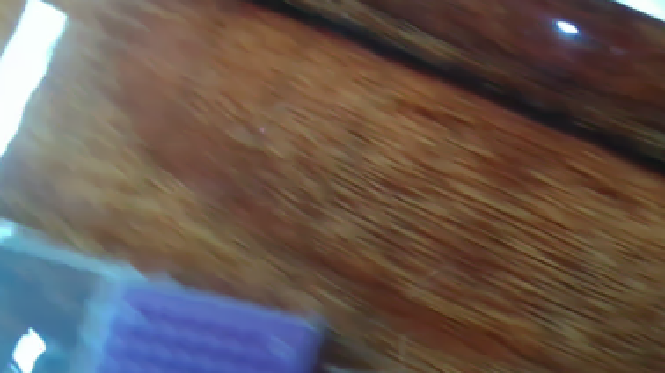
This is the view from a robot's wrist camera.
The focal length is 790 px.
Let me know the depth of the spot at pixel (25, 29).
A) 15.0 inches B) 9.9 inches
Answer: A) 15.0 inches
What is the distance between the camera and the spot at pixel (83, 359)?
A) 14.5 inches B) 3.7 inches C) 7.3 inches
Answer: A) 14.5 inches
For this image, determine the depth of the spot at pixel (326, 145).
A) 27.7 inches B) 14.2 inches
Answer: B) 14.2 inches
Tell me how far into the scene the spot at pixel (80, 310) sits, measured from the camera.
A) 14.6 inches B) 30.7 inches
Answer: A) 14.6 inches
